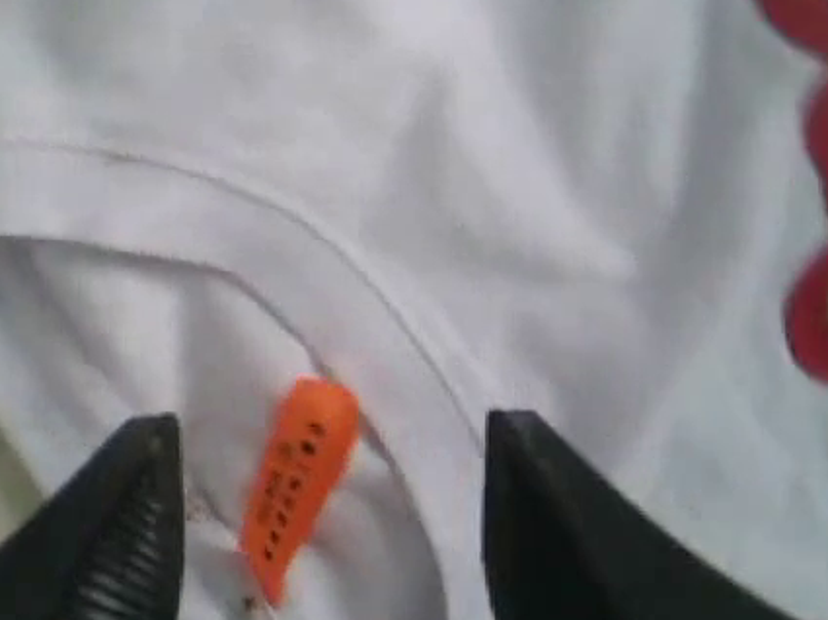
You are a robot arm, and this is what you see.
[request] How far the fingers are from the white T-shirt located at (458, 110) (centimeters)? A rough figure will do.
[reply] 10
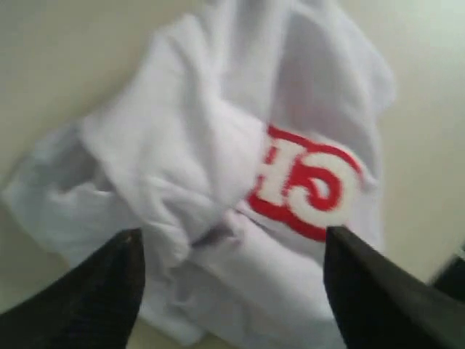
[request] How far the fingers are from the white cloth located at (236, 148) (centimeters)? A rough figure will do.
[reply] 16
